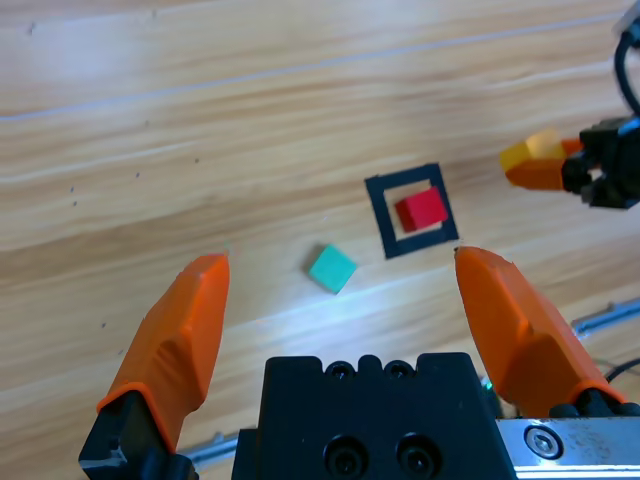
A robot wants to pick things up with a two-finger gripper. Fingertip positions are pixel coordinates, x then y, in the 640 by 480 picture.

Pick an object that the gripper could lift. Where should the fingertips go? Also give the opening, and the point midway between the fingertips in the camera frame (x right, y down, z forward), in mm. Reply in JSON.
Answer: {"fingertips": [[382, 208], [445, 228]], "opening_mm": 83, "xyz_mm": [115, -30, 476]}

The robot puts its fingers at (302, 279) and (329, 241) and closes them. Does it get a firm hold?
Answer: Yes

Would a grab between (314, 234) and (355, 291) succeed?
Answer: Yes

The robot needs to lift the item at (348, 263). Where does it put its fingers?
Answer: [[307, 253], [349, 286]]

